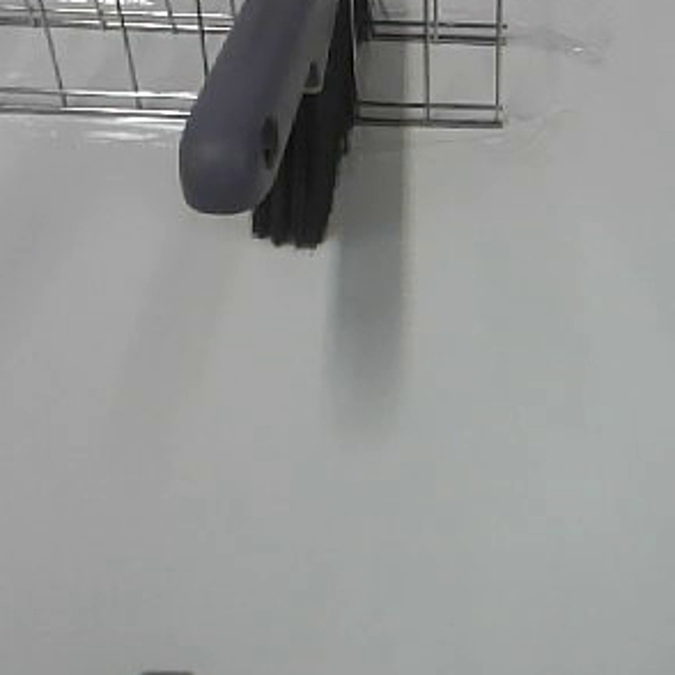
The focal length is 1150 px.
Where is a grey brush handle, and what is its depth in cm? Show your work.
Position in the image: (272, 60)
Endpoints: (220, 56), (303, 95)
Span in pixels = √((303 - 220)² + (95 - 56)²) = 92 px
Actual span ≈ 3.1 cm
Distance = focal length × actual span / span in pixels = 1150 × 3.1 / 92 = 38.8 cm
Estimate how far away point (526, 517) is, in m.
0.42
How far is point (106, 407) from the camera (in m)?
0.45
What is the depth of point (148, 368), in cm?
46.4
